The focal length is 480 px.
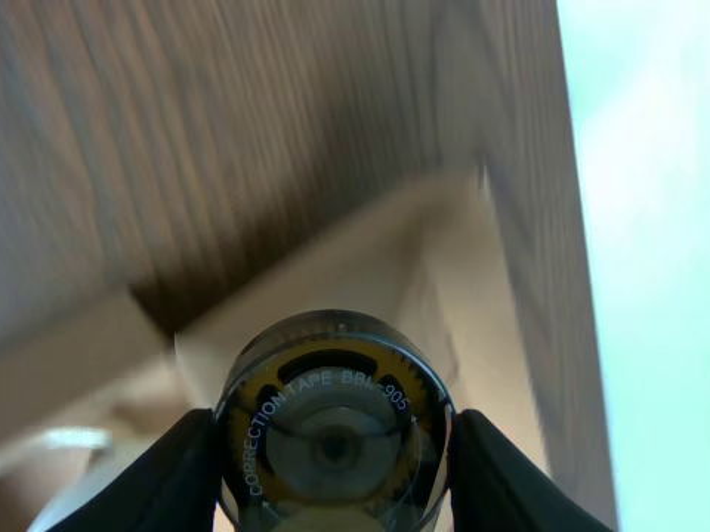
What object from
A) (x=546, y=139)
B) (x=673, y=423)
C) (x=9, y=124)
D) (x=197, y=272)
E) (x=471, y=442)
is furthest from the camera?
(x=673, y=423)

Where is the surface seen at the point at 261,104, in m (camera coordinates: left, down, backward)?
(0.049, -0.083, -0.245)

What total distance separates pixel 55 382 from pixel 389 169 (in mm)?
213

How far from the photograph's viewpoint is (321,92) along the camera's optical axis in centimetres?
26.1

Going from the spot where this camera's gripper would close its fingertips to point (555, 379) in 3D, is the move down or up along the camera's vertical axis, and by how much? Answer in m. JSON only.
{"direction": "down", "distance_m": 0.066}

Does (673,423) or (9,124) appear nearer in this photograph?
(9,124)

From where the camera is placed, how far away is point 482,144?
33.2cm

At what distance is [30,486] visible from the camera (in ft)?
0.72

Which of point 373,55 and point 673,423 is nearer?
point 373,55

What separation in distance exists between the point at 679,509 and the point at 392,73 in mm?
503

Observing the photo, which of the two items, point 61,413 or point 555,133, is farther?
point 555,133

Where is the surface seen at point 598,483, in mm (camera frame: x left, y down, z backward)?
(-254, 228, -512)

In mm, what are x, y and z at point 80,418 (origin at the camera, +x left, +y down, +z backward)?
(133, 74, -225)

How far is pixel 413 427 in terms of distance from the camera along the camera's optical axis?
87 millimetres

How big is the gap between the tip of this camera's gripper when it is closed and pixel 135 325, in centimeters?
17.1

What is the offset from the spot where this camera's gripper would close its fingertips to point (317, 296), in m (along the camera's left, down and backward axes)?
(0.017, -0.016, -0.189)

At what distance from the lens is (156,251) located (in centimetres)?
23.0

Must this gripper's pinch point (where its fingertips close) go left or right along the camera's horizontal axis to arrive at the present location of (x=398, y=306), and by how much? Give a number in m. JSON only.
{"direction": "right", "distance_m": 0.034}

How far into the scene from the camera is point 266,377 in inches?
3.33

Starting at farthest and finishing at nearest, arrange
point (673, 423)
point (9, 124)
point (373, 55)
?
1. point (673, 423)
2. point (373, 55)
3. point (9, 124)

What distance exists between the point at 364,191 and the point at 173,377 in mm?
150

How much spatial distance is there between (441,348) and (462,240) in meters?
0.08

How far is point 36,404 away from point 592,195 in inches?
16.09

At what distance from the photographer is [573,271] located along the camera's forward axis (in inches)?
16.33

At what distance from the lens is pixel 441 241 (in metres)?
0.33

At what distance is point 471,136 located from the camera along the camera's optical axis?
325 mm
